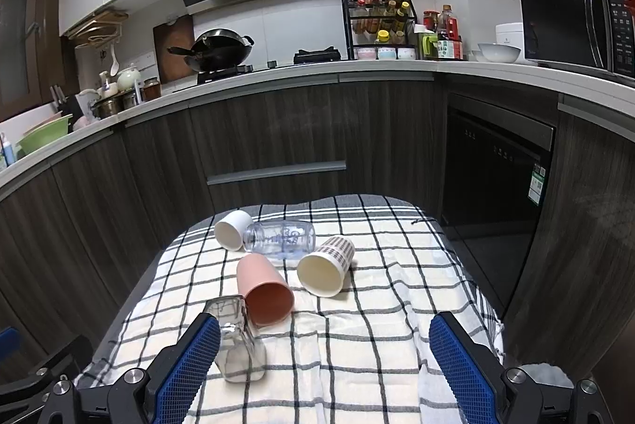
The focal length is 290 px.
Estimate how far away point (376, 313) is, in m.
0.399
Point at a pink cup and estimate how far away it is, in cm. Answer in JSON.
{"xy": [269, 298], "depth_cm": 40.7}
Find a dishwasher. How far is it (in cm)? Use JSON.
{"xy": [498, 152], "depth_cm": 65.6}
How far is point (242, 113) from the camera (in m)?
1.015
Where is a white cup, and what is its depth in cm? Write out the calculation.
Location: (321, 270)
Edges: (304, 256), (345, 272)
Size in pixels = sqrt((345 - 304)^2 + (272 - 256)^2) = 44 px
Real size ≈ 6.5 cm
Distance = focal length * real size / size in pixels = 290 * 6.5 / 44 = 42.8 cm
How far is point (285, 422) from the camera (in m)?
0.269
